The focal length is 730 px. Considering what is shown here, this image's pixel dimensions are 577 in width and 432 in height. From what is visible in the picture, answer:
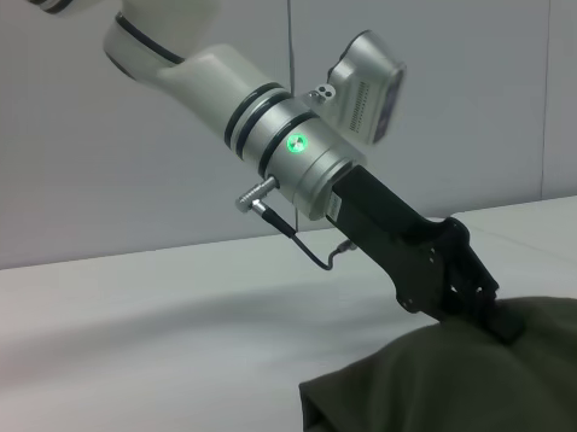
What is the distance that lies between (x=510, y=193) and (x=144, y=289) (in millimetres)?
567

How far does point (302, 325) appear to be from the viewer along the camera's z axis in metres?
0.614

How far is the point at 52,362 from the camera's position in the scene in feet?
1.835

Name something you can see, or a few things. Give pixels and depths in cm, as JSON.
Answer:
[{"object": "shirt", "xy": [491, 412], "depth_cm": 43.2}]

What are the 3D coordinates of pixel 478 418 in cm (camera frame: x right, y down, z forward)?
(11.1, 11.8, 42.8)

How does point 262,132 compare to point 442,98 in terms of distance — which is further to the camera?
point 442,98

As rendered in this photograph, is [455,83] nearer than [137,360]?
No

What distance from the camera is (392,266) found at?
1.687 ft

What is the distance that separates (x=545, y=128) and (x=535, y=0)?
0.179 meters

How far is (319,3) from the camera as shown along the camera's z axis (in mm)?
869

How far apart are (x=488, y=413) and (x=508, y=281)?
0.289 m

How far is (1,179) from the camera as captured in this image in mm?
779

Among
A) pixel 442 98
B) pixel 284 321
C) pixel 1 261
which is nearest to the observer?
pixel 284 321

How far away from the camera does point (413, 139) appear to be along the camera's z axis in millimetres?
958

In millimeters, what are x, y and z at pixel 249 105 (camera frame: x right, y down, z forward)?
(-29, -81, 532)

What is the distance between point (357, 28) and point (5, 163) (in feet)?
1.424

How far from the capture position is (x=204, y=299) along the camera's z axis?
0.682 m

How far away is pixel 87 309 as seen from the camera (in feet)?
2.199
